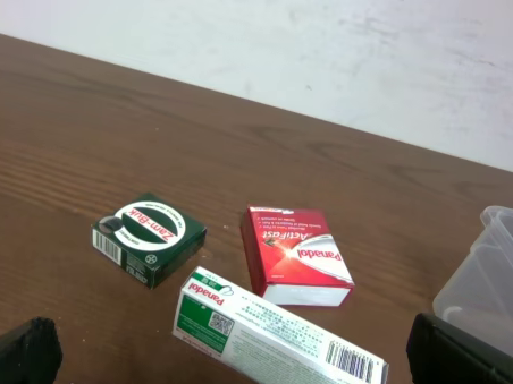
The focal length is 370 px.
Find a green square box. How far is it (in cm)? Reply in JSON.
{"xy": [148, 237], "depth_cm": 27.9}
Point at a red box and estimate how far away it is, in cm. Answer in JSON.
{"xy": [296, 266], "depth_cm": 28.1}
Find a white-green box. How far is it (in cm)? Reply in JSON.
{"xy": [304, 363], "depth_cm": 20.0}
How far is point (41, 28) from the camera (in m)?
0.588
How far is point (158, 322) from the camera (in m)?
0.254
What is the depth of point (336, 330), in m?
0.279
